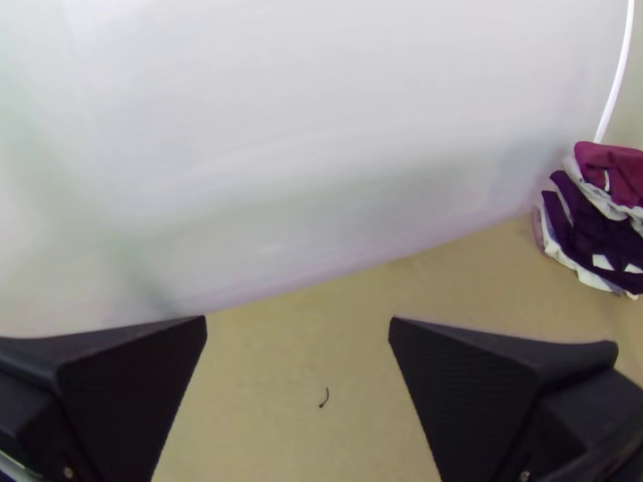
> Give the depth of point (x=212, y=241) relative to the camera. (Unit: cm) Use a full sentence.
From where the picture was taken, point (x=212, y=241) is about 49.7 centimeters away.
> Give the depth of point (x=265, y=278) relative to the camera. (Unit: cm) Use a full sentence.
From where the picture was taken, point (x=265, y=278) is about 59.6 centimeters away.
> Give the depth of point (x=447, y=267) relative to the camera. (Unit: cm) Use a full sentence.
From where the picture was taken, point (x=447, y=267) is about 53.2 centimeters away.
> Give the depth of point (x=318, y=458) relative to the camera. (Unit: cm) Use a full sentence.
From where the picture was taken, point (x=318, y=458) is about 33.8 centimeters away.
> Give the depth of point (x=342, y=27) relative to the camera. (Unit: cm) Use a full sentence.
From where the picture was taken, point (x=342, y=27) is about 32.1 centimeters away.
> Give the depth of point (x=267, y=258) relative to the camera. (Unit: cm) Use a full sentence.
From where the picture was taken, point (x=267, y=258) is about 56.4 centimeters away.
